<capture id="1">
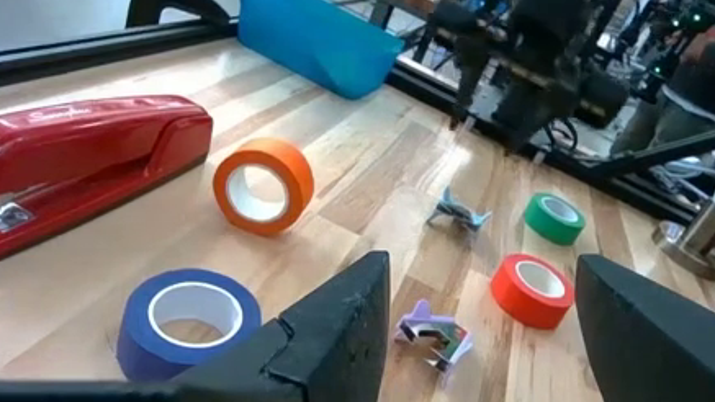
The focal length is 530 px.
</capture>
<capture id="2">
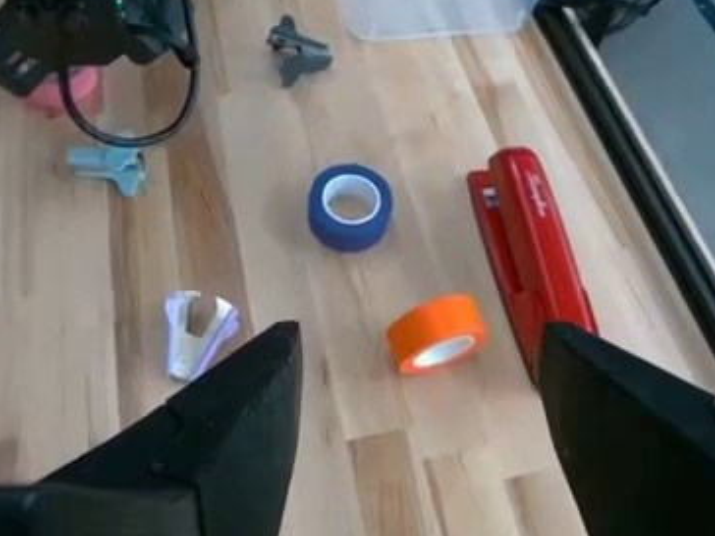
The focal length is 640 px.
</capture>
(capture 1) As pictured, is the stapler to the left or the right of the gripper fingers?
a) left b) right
a)
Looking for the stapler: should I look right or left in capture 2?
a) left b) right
b)
